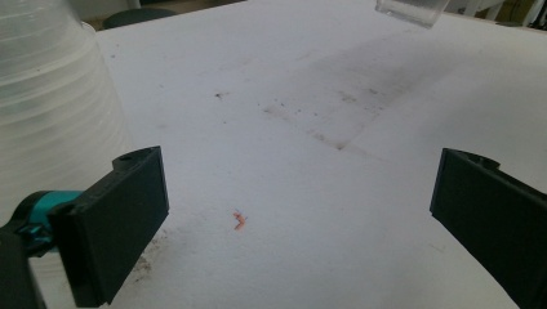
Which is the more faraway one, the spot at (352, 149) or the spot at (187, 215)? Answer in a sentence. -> Of the spot at (352, 149) and the spot at (187, 215), the one with the larger depth is the spot at (352, 149).
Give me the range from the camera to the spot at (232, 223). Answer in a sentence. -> From the viewpoint of this photo, the spot at (232, 223) is 14.5 cm away.
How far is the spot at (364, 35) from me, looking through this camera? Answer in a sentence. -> From the viewpoint of this photo, the spot at (364, 35) is 39.8 cm away.
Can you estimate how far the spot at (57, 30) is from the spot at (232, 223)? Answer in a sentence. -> Measured in 3D, the distance from the spot at (232, 223) to the spot at (57, 30) is 10.6 cm.
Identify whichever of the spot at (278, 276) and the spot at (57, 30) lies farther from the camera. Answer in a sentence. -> Of the spot at (278, 276) and the spot at (57, 30), the one sitting further away is the spot at (278, 276).
